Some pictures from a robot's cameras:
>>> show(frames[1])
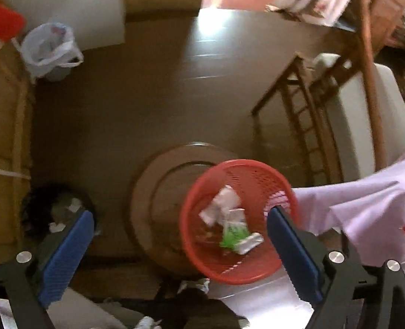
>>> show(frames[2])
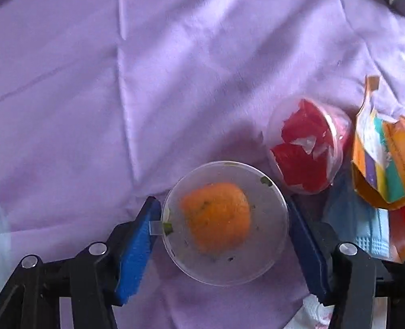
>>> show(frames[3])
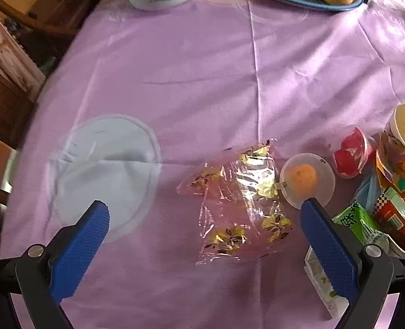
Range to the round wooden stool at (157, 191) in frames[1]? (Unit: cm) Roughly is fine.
around 52 centimetres
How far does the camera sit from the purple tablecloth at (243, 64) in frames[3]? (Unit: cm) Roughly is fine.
around 29 centimetres
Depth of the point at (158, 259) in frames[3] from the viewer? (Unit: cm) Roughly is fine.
around 22 centimetres
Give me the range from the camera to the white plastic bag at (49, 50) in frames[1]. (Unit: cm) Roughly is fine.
around 76 centimetres
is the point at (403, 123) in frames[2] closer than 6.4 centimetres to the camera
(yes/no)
no
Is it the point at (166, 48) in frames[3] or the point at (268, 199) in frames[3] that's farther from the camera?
the point at (166, 48) in frames[3]
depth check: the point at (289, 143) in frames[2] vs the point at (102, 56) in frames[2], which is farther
the point at (102, 56) in frames[2]
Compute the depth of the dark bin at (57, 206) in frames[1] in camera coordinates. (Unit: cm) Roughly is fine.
around 73 centimetres
